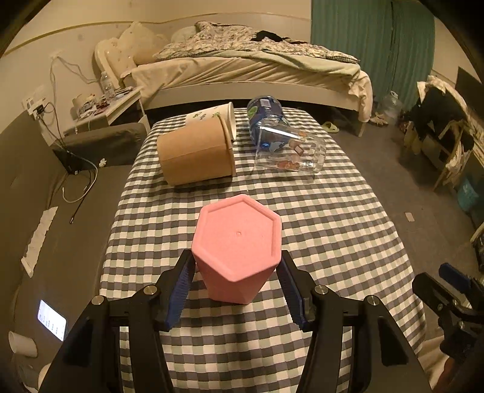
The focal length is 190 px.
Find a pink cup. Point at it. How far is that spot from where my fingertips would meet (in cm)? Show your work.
Where the fingertips would meet: at (234, 255), depth ≈ 13.1 cm
Pink cup: at (239, 251), depth ≈ 9.2 cm
Forward = object depth - fingertip depth = 9.2 - 13.1 = -3.9 cm
Right of the fingertips ≈ 0.2 cm
Down from the fingertips ≈ -1.3 cm
Distance = √(forward² + right² + down²) = √((-3.9)² + 0.2² + (-1.3)²) = 4.1 cm
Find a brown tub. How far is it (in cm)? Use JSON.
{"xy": [197, 154], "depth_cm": 20.5}
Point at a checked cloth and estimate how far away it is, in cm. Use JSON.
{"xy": [318, 218], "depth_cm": 21.5}
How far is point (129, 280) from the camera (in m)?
0.17
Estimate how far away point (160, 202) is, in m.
0.24
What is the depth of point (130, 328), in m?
0.05
